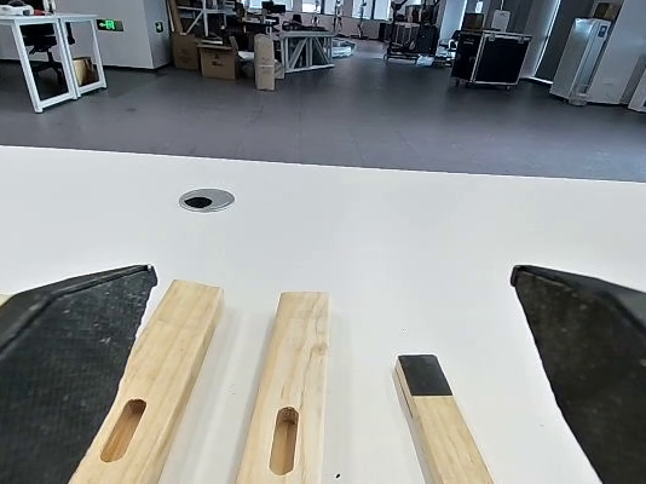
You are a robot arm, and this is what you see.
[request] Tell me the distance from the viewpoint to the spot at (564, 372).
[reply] Around 72 mm.
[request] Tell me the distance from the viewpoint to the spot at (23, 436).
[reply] Around 56 mm.
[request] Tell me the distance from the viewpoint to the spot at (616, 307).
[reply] Around 60 mm.
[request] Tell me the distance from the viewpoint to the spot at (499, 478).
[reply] Around 174 mm.
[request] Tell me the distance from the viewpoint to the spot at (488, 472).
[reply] Around 160 mm.
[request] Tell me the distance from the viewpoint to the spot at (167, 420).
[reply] Around 171 mm.
